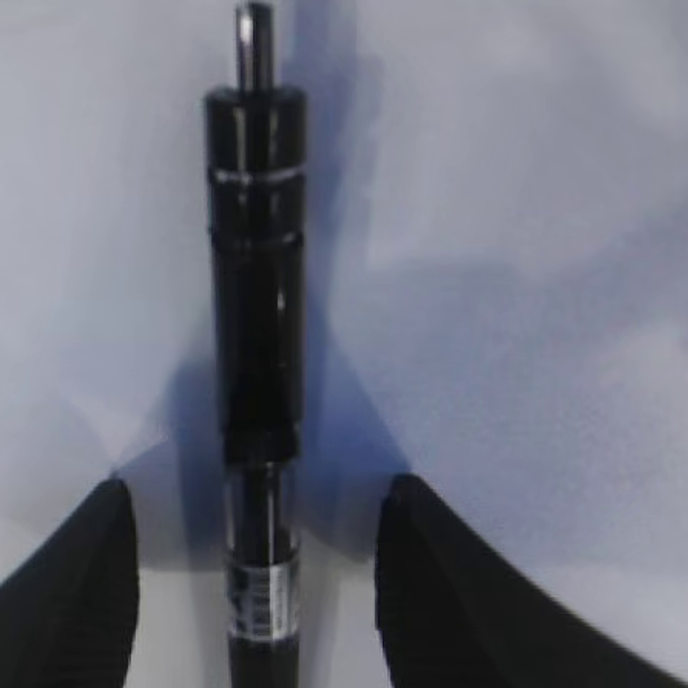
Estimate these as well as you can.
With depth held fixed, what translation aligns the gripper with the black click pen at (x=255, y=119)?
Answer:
right 0 millimetres; up 61 millimetres
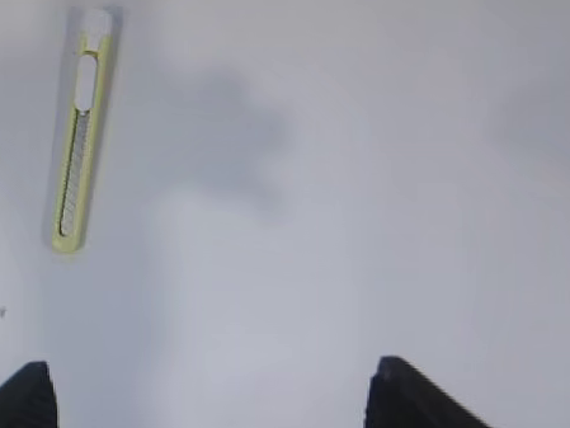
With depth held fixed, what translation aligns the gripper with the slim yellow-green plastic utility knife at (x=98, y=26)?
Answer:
left 52 millimetres; up 44 millimetres
